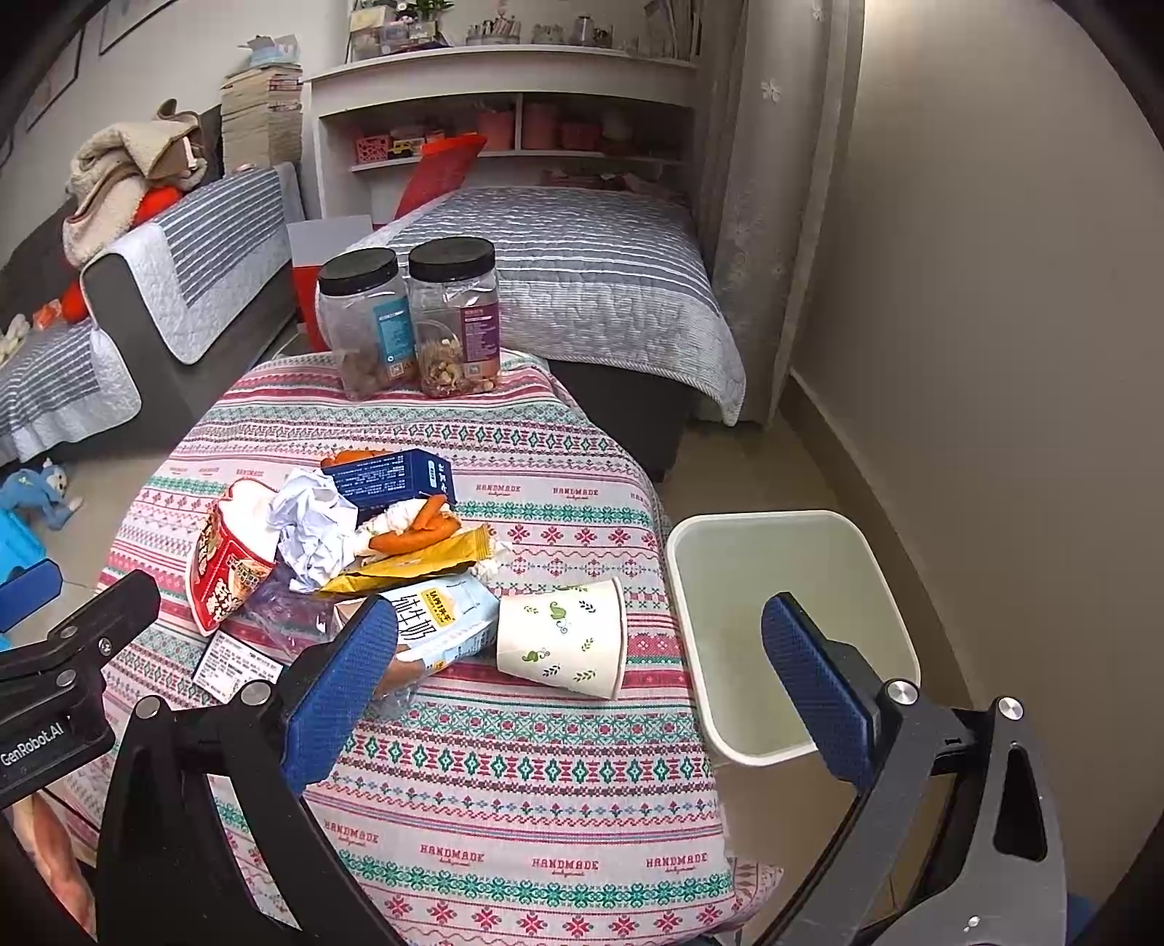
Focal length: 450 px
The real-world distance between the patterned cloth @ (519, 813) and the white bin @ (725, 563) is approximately 30.5 cm.
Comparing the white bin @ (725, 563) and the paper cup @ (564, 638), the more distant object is the white bin.
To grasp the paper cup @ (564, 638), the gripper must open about 8.0 cm.
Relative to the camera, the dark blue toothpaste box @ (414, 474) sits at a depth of 36.2 cm.
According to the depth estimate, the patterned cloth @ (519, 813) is 22.3 cm from the camera.
